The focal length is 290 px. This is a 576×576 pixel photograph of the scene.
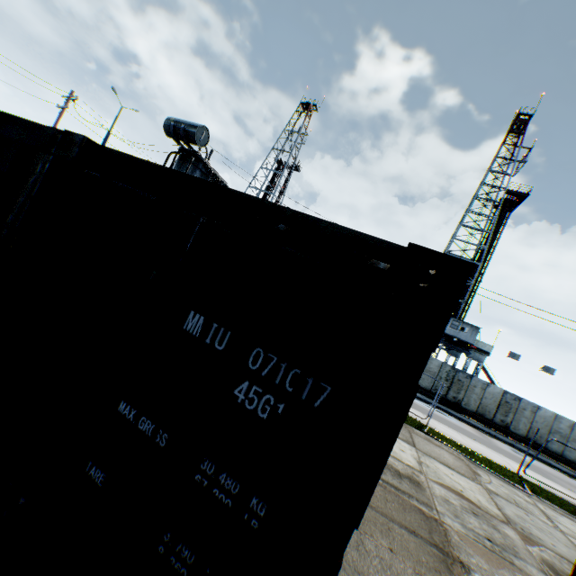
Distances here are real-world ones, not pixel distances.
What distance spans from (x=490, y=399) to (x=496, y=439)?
4.15 m

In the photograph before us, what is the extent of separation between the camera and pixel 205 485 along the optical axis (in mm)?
1309

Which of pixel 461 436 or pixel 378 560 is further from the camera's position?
pixel 461 436

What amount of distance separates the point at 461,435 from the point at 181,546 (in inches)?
713

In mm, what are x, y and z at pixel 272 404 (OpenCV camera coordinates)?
(-70, 519, 1283)

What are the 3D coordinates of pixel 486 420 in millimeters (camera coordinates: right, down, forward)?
(16527, 11055, 23984)

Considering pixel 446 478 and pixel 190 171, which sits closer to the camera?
pixel 446 478

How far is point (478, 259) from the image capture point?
1344 inches

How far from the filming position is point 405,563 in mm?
3945

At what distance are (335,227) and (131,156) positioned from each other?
1.44 m

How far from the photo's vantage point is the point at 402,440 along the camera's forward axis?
31.1ft

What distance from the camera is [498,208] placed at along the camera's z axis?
111 ft

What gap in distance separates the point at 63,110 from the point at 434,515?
97.8 feet

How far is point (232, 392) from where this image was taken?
1349 millimetres

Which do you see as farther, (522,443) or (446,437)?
(522,443)

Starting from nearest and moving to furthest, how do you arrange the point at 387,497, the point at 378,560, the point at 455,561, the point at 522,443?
the point at 378,560 → the point at 455,561 → the point at 387,497 → the point at 522,443

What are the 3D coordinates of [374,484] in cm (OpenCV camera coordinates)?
(32, 72, 106)

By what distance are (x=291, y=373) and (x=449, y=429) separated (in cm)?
1775

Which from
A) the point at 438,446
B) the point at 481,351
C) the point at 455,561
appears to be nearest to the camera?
the point at 455,561

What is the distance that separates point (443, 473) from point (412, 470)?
1.54 m

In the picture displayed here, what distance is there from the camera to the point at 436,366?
25781 millimetres

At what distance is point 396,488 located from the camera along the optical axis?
599cm

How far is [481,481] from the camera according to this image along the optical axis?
29.8 feet
